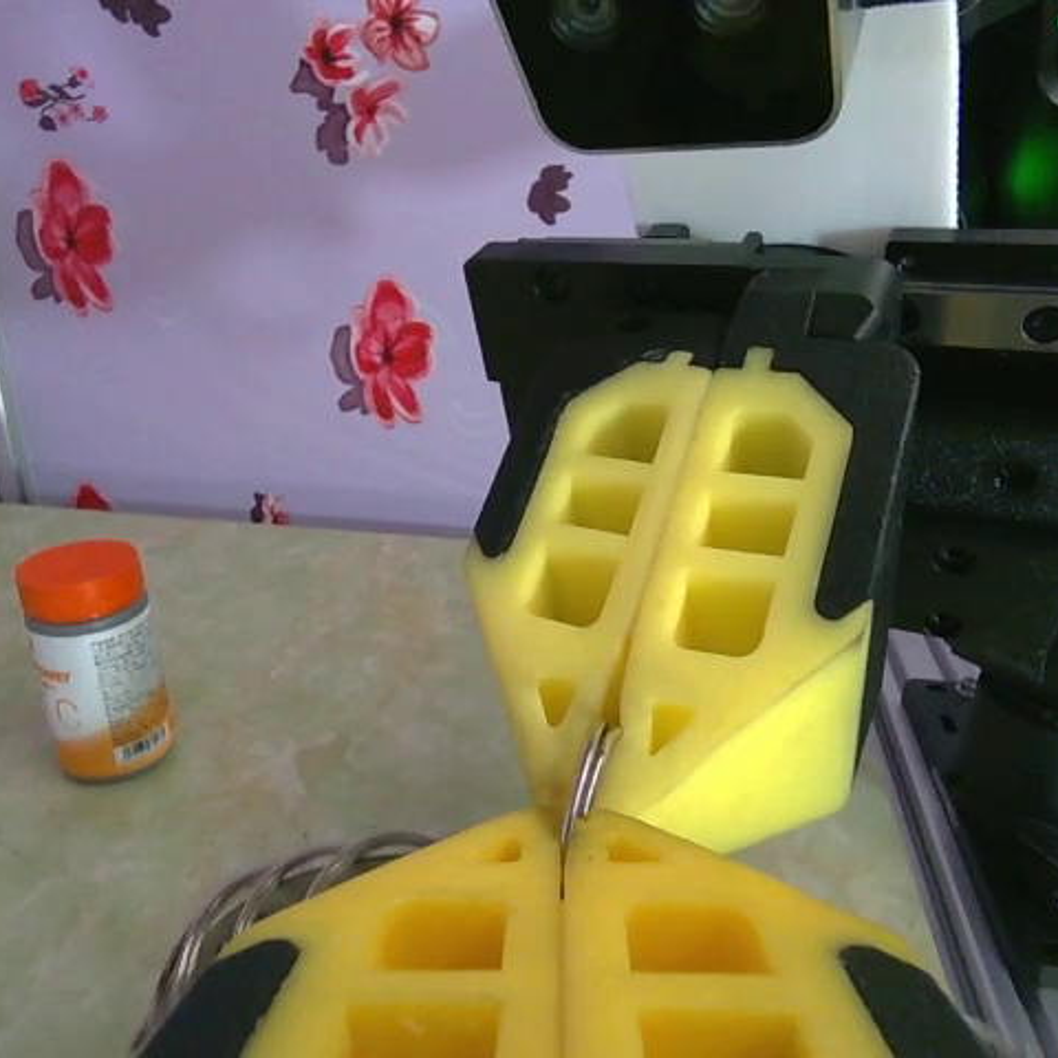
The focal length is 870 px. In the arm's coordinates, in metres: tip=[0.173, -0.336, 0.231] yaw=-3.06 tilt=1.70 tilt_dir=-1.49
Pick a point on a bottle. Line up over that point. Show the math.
Bottle: pixel (84, 600)
Going straight down, the gripper lands at: (563, 799)
Error right in the image ≈ -0.213 m
Error up in the image ≈ 0.260 m
Image right, in the arm's axes = (cos(yaw), sin(yaw)) = (cos(-3.06), sin(-3.06)) = (-0.997, -0.082)
Image up, in the arm's axes = (-sin(yaw), cos(yaw)) = (0.082, -0.997)
Move = error right × image right + error up × image up = -0.213 × (-0.997, -0.082) + 0.260 × (0.082, -0.997) = (0.234, -0.242) m
Target = tip + move = (0.173, -0.336) + (0.234, -0.242) = (0.407, -0.578) m
Length of the move = √(0.234² + (-0.242)²) = 0.337 m
Lined up to begin with (within 0.02 m)? 0.337 ≥ 0.02, so no
